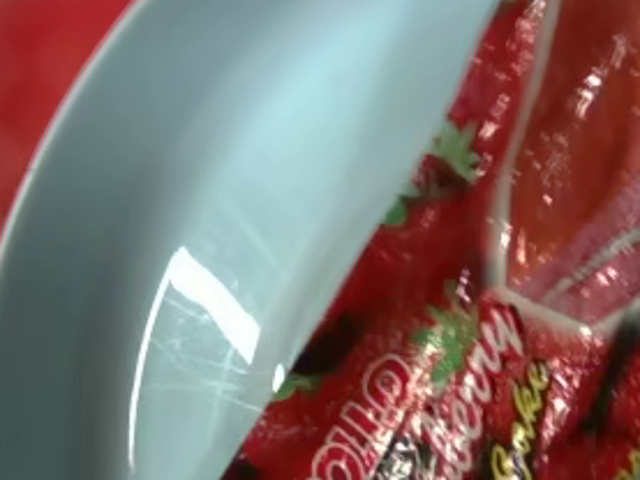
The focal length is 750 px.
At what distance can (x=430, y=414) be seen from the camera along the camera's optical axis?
0.331 ft

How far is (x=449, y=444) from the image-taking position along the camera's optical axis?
9.9cm

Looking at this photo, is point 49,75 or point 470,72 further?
point 49,75

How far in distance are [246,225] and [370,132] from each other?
0.082 feet

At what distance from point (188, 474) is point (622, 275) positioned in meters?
0.074

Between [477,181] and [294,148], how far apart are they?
36 millimetres

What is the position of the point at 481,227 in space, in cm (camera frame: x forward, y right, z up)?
(9.9, 2.2, 0.2)

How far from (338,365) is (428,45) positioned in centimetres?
5.1

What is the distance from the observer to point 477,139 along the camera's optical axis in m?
0.094

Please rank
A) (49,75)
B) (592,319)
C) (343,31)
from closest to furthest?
(592,319) < (343,31) < (49,75)

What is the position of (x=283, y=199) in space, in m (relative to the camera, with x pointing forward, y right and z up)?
(0.122, -0.005, 0.006)

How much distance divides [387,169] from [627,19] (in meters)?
0.041

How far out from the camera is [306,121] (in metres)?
0.122

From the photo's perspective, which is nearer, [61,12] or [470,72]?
[470,72]

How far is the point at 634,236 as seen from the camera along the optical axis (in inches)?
3.63

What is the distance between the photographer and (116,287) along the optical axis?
12.6 cm

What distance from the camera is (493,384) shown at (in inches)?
3.83

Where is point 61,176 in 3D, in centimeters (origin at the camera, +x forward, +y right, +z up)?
(12.0, -3.9, 1.0)

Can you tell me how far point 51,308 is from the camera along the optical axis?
12.2 cm

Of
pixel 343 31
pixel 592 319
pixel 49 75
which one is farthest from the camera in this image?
pixel 49 75

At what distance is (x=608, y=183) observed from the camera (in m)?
0.094

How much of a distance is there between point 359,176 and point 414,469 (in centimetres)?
4.6
